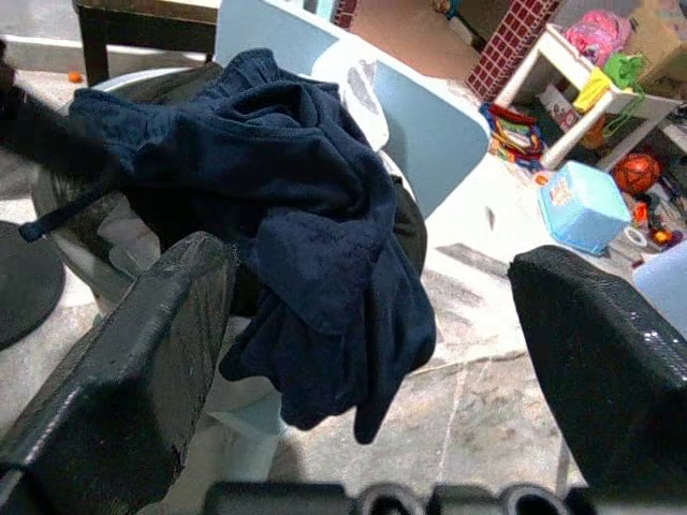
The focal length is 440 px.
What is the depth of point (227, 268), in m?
0.093
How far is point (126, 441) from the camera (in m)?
0.061
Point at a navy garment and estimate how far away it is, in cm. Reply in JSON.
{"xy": [280, 176], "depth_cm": 28.0}
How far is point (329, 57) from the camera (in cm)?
43.1
